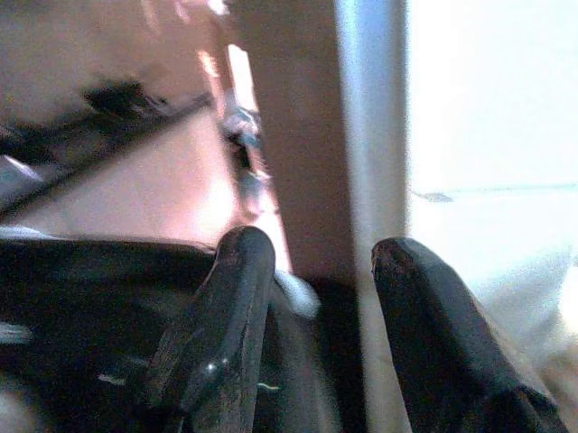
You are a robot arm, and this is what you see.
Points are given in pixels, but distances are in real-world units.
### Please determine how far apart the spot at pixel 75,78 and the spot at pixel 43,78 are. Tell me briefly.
It's about 6.8 cm.

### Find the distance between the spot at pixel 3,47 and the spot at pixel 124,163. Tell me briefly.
They're about 36.2 cm apart.

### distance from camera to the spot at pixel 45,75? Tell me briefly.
Maybe 87.4 cm.

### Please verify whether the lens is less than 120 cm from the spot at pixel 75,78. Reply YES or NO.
YES

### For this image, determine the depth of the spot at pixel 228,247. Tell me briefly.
About 8.7 cm.

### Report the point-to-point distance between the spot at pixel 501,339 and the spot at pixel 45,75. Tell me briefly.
It's about 108.8 cm.

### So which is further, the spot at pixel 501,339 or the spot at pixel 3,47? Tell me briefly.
Farther: the spot at pixel 3,47

